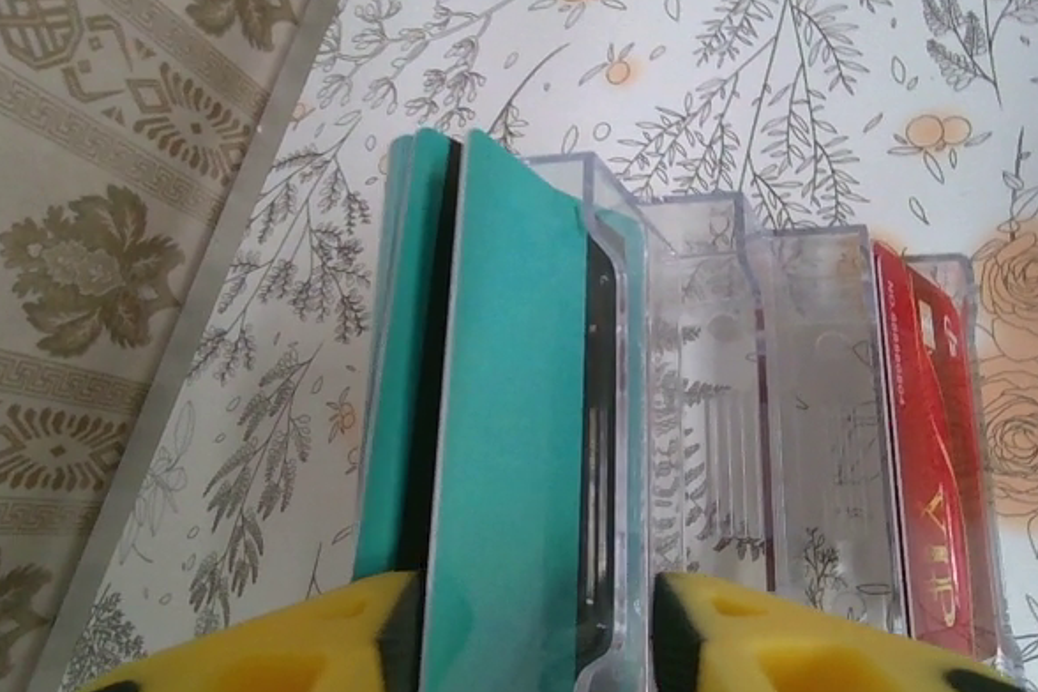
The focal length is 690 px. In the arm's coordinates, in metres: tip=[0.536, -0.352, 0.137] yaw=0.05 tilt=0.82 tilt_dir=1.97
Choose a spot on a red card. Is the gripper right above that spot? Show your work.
Red card: pixel (927, 440)
Spot straight below the gripper: (576, 599)
Gap right in the picture ~ 0.063 m
Gap up in the picture ~ 0.030 m
Picture right, in the arm's axes = (cos(yaw), sin(yaw)) = (cos(0.05), sin(0.05)) = (0.999, 0.050)
Picture up, in the arm's axes = (-sin(yaw), cos(yaw)) = (-0.050, 0.999)
Move = gap right * picture right + gap up * picture up = 0.063 * (0.999, 0.050) + 0.030 * (-0.050, 0.999) = (0.061, 0.033) m
Goal = tip + move = (0.536, -0.352) + (0.061, 0.033) = (0.597, -0.319) m
Length of the move = sqrt(0.061**2 + 0.033**2) = 0.069 m
Lined up (within 0.02 m)? 0.069 >= 0.02, so no
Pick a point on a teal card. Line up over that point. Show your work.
Teal card: pixel (503, 458)
Spot straight below the gripper: (576, 599)
Gap right in the picture ~ -0.006 m
Gap up in the picture ~ 0.020 m
Picture right, in the arm's axes = (cos(yaw), sin(yaw)) = (cos(0.05), sin(0.05)) = (0.999, 0.050)
Picture up, in the arm's axes = (-sin(yaw), cos(yaw)) = (-0.050, 0.999)
Move = gap right * picture right + gap up * picture up = -0.006 * (0.999, 0.050) + 0.020 * (-0.050, 0.999) = (-0.007, 0.020) m
Goal = tip + move = (0.536, -0.352) + (-0.007, 0.020) = (0.529, -0.332) m
Length of the move = sqrt((-0.007)**2 + 0.020**2) = 0.021 m
Already lined up (within 0.02 m)? 0.021 >= 0.02, so no
